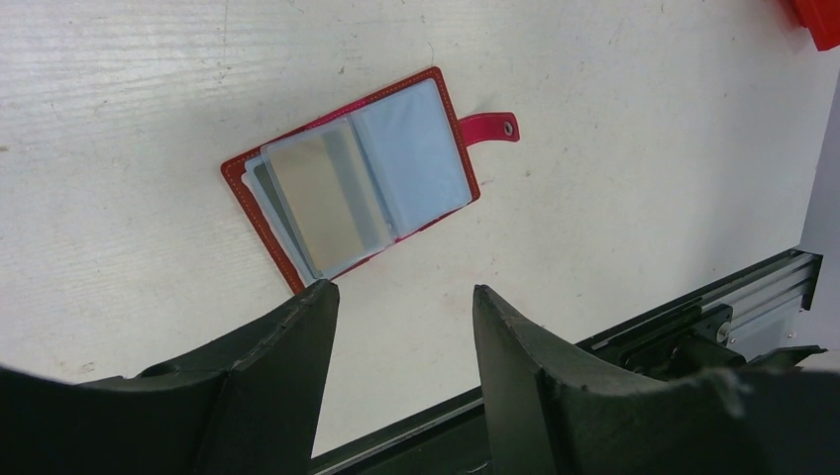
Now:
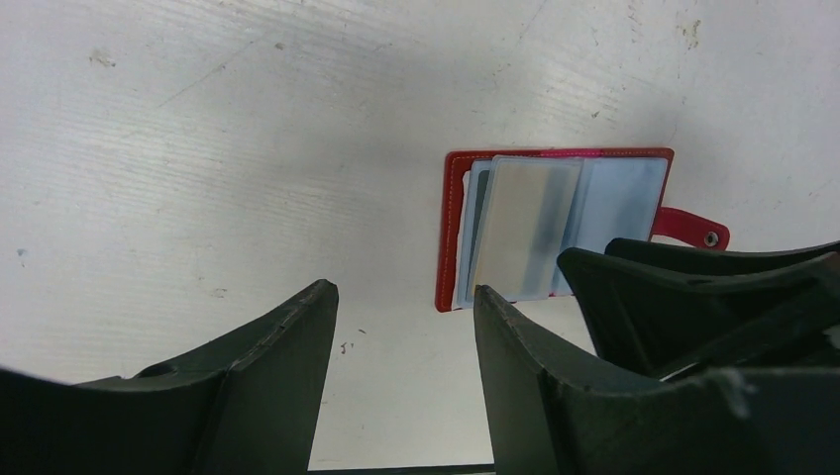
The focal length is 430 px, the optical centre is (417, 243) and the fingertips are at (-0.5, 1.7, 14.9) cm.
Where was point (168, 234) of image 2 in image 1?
[8, 340]
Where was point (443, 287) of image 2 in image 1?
[288, 275]
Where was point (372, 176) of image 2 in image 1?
[163, 215]
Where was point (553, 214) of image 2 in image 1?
[350, 172]
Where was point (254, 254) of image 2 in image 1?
[98, 324]
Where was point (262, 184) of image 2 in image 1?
[67, 265]
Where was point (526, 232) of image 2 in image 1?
[334, 197]
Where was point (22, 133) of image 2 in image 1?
out of view
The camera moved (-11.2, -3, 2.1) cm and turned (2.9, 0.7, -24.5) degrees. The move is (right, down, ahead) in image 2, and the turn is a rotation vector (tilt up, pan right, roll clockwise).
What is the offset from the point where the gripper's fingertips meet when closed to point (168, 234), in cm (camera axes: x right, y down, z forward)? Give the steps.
Match in image 1: (8, 340)
Lens distortion: small
With the camera's turn undone = (8, 340) rotated by (-2.9, -0.7, 24.5) degrees = (-11, 181)
Parallax in x = -11 − 168 = -179 px
Pixels from centre = -11 − 417 = -428 px
Depth = (focal length × move right − pixels from centre × move ahead) ÷ parallax = (430 × (-11.2) − (-428) × 2.1) ÷ (-179) = (-4816 − (-898.8)) ÷ (-179) = -3917.2 ÷ (-179) = 21.9 cm
Right of the camera = (x − centre x) × depth ÷ focal length = (168 − 417) × 21.9 ÷ 430 = -12.7 cm
Down from the camera = (y − centre y) × depth ÷ focal length = (234 − 243) × 21.9 ÷ 430 = -0.5 cm
From the fingertips = (right, down, depth) − fingertips = (-12.7, -0.5, 21.9) − (-0.5, 1.7, 14.9) = (-12.2, -2.2, 7.0) cm
Between the fingers? no
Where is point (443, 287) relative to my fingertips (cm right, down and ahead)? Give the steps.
Match in image 1: (288, 275)
Lens distortion: small
With the camera's turn undone = (288, 275) rotated by (-2.9, -0.7, 24.5) degrees = (276, 239)
Parallax in x = 276 − 443 = -167 px
Pixels from centre = 276 − 417 = -141 px
Depth = (focal length × move right − pixels from centre × move ahead) ÷ parallax = (430 × (-11.2) − (-141) × 2.1) ÷ (-167) = (-4816 − (-296.1)) ÷ (-167) = -4519.9 ÷ (-167) = 27.1 cm
Right of the camera = (x − centre x) × depth ÷ focal length = (443 − 417) × 27.1 ÷ 430 = 1.6 cm
Down from the camera = (y − centre y) × depth ÷ focal length = (287 − 243) × 27.1 ÷ 430 = 2.8 cm
From the fingertips = (right, down, depth) − fingertips = (1.6, 2.8, 27.1) − (-0.5, 1.7, 14.9) = (2.1, 1.1, 12.2) cm
Between the fingers? no
